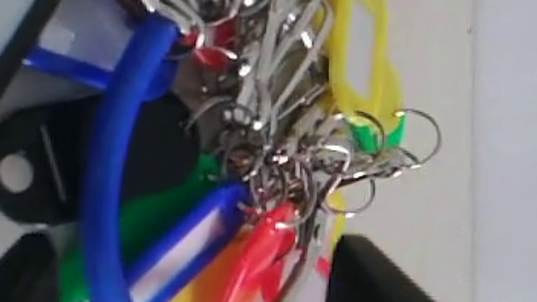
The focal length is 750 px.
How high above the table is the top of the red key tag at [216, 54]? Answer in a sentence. Its top is 1.5 cm up.
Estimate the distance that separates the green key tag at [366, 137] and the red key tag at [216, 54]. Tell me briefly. About 5.6 cm, straight-line.
